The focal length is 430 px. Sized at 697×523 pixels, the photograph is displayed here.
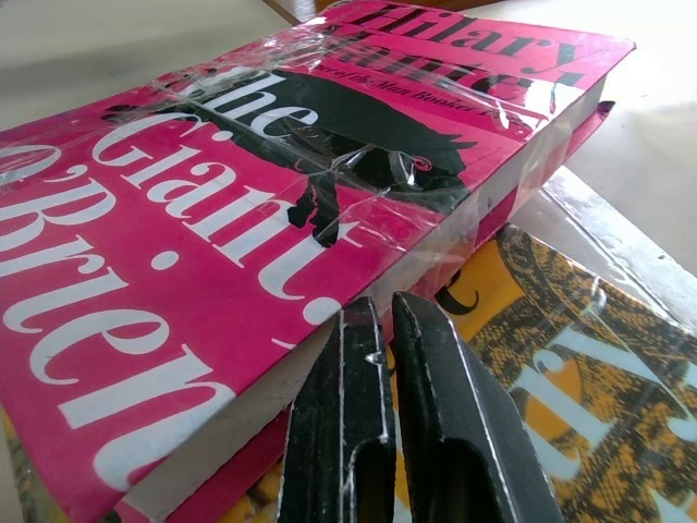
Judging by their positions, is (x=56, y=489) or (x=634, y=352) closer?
(x=56, y=489)

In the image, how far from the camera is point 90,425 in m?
0.075

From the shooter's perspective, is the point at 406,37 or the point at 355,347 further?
the point at 406,37

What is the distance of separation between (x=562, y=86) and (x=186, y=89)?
0.463ft

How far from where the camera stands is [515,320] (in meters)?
0.132

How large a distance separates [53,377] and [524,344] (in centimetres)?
11.9

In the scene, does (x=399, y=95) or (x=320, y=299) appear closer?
(x=320, y=299)

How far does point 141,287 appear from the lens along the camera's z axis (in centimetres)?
10.3

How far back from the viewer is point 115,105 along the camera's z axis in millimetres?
162

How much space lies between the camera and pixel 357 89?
164mm

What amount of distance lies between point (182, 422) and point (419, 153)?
0.098 metres

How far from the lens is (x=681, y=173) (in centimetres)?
17.6

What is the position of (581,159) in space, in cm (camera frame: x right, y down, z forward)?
(10.6, -4.5, 18.8)

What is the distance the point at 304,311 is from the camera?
0.308 feet

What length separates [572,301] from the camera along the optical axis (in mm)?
136

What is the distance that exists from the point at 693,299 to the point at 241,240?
0.455 ft

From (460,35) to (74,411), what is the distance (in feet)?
0.640

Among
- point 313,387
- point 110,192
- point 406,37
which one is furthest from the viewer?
point 406,37

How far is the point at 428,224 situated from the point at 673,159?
0.478 ft

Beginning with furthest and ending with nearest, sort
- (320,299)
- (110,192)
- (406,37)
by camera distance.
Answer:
(406,37) → (110,192) → (320,299)

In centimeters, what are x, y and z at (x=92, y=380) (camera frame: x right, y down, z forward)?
(-4.9, 2.4, 8.3)

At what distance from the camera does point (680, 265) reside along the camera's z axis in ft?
0.467

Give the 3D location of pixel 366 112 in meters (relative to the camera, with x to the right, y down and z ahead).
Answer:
(0.008, -0.052, 0.151)
